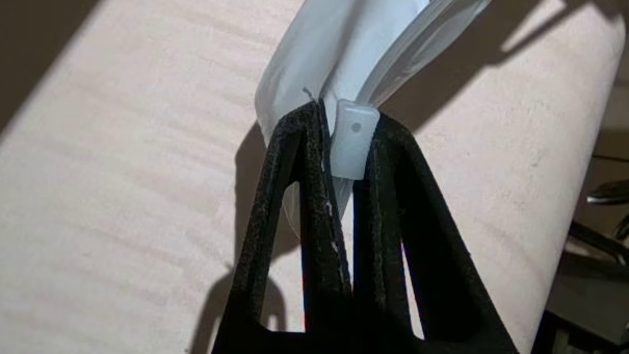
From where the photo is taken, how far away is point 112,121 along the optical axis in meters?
0.24

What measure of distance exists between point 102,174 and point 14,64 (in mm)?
54

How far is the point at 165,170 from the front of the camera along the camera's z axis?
0.776 feet

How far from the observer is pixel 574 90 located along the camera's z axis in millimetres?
291

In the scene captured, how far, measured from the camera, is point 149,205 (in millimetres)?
231

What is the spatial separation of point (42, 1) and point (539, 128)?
0.20 metres

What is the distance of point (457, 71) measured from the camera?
27.9 centimetres

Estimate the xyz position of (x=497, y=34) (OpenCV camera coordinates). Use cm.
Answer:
(7.7, -6.1, 29.0)

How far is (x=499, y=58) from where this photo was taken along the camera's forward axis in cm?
28.6

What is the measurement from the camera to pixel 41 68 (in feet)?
0.79

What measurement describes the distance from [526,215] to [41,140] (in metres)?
0.18

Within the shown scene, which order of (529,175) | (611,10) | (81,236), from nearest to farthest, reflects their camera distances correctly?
(81,236) → (529,175) → (611,10)

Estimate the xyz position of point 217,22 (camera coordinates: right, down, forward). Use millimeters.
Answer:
(-38, -61, 262)

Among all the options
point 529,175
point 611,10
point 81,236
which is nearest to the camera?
point 81,236

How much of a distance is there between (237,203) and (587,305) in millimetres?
703

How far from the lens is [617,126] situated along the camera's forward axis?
3.855ft

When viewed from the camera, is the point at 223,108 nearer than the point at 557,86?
Yes

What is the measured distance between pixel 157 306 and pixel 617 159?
3.559 feet

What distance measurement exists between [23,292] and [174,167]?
0.06 m

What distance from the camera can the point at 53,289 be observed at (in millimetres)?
214

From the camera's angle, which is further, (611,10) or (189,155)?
(611,10)

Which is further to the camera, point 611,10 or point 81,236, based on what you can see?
point 611,10

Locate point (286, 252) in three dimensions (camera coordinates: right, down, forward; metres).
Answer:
(-0.010, 0.025, 0.227)
